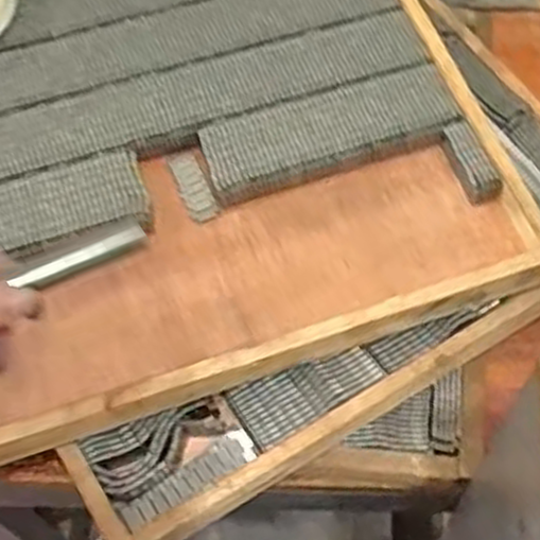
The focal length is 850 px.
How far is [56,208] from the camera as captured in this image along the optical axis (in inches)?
21.50

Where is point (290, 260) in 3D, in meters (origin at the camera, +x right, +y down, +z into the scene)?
(0.013, -0.005, 0.529)

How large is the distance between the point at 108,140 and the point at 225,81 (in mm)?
87

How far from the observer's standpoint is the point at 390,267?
519 mm

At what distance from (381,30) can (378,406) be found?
0.265 meters

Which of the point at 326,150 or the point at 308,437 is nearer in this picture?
the point at 308,437

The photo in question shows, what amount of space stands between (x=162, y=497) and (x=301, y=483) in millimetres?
89

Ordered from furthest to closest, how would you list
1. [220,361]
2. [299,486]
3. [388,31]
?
1. [388,31]
2. [299,486]
3. [220,361]

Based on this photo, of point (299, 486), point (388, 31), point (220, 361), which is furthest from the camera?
point (388, 31)

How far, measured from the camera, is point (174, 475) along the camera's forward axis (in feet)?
1.636

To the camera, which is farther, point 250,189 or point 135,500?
point 250,189

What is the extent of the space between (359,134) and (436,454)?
0.213m

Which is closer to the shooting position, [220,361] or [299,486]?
[220,361]

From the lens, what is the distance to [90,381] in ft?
1.704

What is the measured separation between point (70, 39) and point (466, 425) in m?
0.376

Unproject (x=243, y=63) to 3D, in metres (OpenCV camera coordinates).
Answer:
(-0.017, -0.139, 0.593)

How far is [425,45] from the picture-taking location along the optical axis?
57.4 centimetres

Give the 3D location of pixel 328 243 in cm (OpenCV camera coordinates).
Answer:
(3.7, -1.6, 53.7)

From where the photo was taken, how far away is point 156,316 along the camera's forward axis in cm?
52.0

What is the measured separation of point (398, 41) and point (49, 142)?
0.241m

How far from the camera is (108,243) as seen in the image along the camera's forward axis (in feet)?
1.495

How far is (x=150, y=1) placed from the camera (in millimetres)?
625

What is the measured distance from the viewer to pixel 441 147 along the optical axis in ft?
1.851
